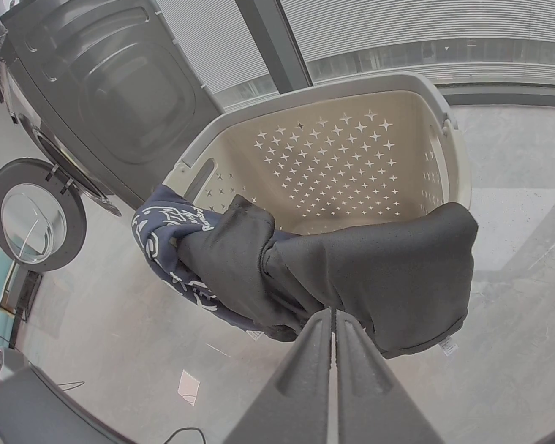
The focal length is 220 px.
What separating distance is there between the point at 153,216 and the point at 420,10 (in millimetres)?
917

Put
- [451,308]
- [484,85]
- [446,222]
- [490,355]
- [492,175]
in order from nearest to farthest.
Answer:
[446,222] → [451,308] → [490,355] → [492,175] → [484,85]

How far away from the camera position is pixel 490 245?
0.330 m

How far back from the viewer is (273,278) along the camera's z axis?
0.647 feet

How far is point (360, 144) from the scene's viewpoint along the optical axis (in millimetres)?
331

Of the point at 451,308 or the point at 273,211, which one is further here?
the point at 273,211

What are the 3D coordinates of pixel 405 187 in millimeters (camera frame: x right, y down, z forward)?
(238, -62, 361)

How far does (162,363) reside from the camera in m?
0.589

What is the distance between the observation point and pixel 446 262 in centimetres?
10.5

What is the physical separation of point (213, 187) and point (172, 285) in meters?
0.194

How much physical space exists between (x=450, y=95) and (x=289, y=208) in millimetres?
724

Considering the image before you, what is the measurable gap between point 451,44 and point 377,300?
90.9cm

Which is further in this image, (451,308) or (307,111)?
(307,111)

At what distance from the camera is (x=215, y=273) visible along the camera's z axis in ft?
0.714

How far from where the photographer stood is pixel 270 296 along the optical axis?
8.27 inches

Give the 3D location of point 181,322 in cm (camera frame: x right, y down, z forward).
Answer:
(-29.7, 30.4, 63.5)

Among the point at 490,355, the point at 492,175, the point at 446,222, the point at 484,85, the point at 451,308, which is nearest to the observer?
the point at 446,222

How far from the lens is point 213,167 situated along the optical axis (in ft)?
1.309

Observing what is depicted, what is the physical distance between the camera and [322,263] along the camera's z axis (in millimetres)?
142

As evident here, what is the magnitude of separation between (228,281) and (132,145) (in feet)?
1.462

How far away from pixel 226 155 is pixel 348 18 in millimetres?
679

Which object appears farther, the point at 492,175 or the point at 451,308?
the point at 492,175

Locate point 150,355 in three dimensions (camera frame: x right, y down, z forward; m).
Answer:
(-0.424, 0.430, 0.627)
